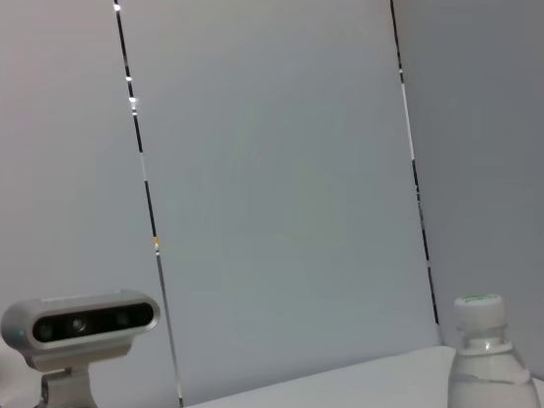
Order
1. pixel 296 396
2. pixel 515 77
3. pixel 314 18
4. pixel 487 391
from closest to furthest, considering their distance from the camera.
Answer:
pixel 487 391 → pixel 515 77 → pixel 296 396 → pixel 314 18

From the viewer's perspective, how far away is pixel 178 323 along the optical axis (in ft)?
2.774

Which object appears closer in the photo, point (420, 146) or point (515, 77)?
point (515, 77)

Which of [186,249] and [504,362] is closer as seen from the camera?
[504,362]

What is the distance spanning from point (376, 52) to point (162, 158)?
35.8 cm

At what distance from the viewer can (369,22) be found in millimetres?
900

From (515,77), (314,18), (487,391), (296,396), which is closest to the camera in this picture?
(487,391)

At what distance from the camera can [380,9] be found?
904 mm

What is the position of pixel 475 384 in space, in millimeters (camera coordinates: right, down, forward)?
(132, 118, 383)

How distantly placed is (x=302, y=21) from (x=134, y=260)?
42.4cm

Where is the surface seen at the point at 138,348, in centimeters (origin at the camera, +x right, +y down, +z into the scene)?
(-18.7, 20.3, 83.7)

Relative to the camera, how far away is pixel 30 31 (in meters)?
0.804

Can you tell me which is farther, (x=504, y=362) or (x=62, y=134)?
(x=62, y=134)

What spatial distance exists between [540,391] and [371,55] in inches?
20.50

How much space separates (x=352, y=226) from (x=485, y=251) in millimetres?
200

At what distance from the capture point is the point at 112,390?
82.8 centimetres

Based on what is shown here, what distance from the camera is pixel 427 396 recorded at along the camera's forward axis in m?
0.714

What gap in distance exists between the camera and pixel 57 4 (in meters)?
0.811

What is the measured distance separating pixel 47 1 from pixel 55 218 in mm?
288

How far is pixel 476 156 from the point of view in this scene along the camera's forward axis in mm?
766

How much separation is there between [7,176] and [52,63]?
6.37 inches

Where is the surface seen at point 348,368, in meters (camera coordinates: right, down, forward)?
(0.114, 0.245, 0.877)

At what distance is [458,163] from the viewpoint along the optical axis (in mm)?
806
